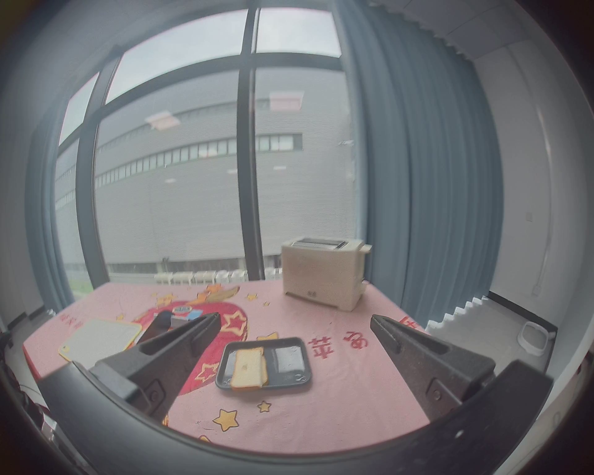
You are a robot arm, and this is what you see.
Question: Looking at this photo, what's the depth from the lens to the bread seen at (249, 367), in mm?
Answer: Depth: 218 mm.

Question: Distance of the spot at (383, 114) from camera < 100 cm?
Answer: yes

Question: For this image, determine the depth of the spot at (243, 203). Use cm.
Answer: Somewhere near 78.4 cm.

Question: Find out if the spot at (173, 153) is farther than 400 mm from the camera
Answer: yes

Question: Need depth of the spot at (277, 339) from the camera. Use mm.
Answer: 292 mm, roughly.

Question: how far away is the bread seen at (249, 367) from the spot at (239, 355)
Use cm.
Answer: 3.7 cm or so.

